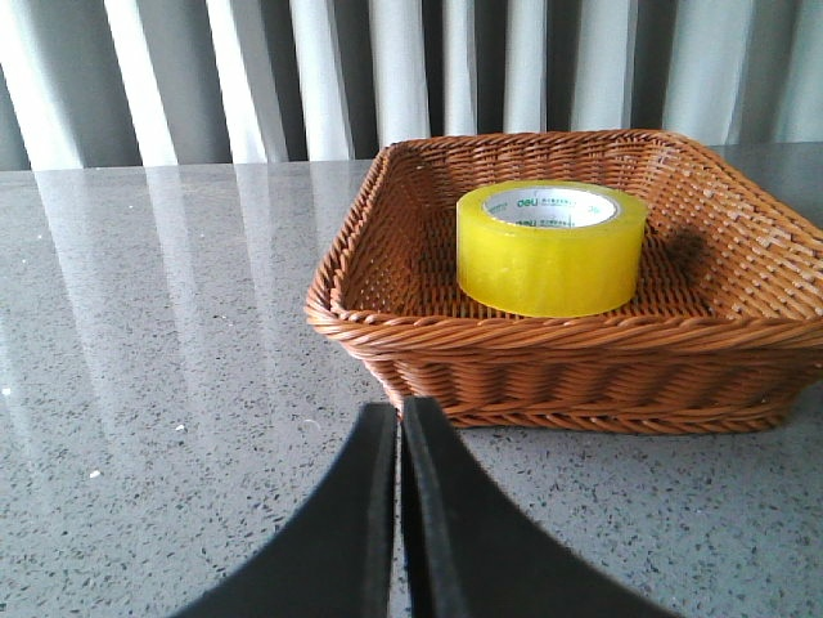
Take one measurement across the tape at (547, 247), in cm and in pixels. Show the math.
Physical size ≈ 10.5 cm
Edge pixels: (457, 248), (641, 248)
Size in pixels = 641 - 457 = 184 px
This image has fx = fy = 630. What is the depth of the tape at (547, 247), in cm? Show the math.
Distance from the camera = focal length * physical size / size in pixels = 630 * 10.5 / 184 = 36.0 cm
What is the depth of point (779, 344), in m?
0.226
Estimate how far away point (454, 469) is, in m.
0.085
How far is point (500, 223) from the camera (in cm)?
35.7
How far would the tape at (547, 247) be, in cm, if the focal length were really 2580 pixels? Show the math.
Distance from the camera = focal length * physical size / size in pixels = 2580 * 10.5 / 184 = 147.2 cm
